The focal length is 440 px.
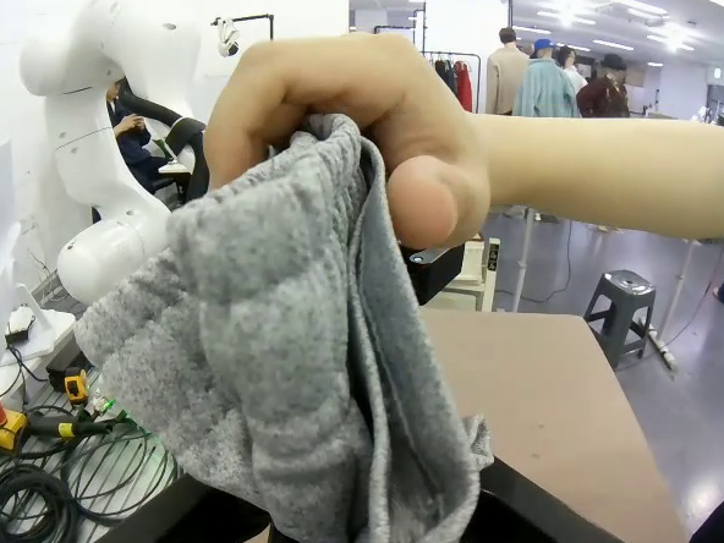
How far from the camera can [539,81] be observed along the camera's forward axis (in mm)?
3334

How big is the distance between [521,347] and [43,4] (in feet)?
11.64

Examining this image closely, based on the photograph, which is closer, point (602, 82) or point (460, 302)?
point (460, 302)

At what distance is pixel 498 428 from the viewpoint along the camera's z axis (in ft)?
1.89

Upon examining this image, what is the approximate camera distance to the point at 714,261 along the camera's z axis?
319.8 cm

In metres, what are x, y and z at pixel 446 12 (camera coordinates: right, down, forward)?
(0.885, -2.689, 3.994)

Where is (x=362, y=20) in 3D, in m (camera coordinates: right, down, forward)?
(0.016, -4.760, 7.447)

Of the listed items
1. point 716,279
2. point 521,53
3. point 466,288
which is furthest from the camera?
point 521,53

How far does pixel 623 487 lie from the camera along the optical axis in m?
0.46

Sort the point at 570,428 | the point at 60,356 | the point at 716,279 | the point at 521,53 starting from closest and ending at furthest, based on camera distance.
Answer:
1. the point at 570,428
2. the point at 60,356
3. the point at 716,279
4. the point at 521,53

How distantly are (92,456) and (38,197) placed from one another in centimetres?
281.5

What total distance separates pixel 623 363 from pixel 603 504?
1936mm

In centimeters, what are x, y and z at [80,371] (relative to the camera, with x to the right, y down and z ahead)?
(-59.2, 20.8, 78.1)

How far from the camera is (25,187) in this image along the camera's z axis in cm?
242.1

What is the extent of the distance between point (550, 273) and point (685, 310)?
1048 mm

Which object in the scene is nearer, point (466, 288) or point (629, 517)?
point (629, 517)

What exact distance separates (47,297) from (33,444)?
8.712 ft

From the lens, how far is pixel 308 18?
3.57 metres

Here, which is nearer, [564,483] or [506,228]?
[564,483]

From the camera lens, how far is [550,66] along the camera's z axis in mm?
3303

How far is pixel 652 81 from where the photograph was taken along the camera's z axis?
573.2cm

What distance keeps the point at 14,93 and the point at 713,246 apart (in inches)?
243.03

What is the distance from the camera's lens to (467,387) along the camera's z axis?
660 millimetres
